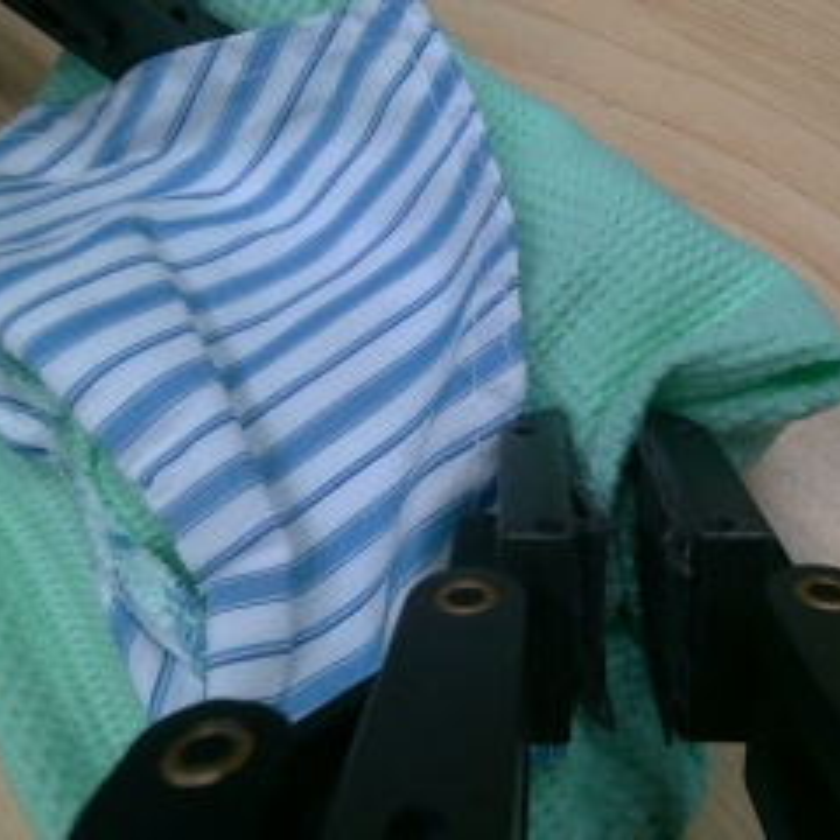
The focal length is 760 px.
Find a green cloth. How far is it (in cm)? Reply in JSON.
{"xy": [677, 323], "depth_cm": 9.4}
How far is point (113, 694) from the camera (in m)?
0.093
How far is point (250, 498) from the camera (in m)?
0.095
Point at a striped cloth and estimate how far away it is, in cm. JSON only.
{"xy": [197, 281], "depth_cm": 12.5}
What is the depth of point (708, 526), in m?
0.072
